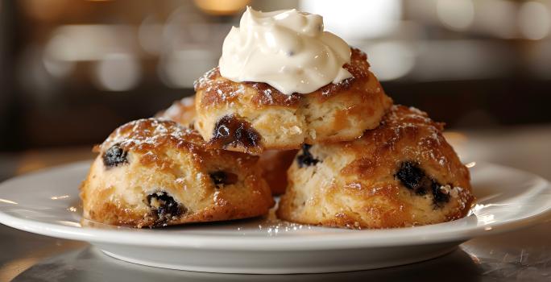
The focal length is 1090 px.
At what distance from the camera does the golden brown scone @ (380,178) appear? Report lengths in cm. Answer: about 40.1 centimetres
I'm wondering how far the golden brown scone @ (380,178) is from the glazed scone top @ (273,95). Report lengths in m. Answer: about 0.051 metres
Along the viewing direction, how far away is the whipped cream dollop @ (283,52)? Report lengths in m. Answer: about 0.400 metres
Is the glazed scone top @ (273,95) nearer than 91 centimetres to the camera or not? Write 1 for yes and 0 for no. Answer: 1
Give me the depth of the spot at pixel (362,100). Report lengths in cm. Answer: about 39.9 centimetres
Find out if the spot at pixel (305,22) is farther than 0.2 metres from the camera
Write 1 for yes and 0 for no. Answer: 1
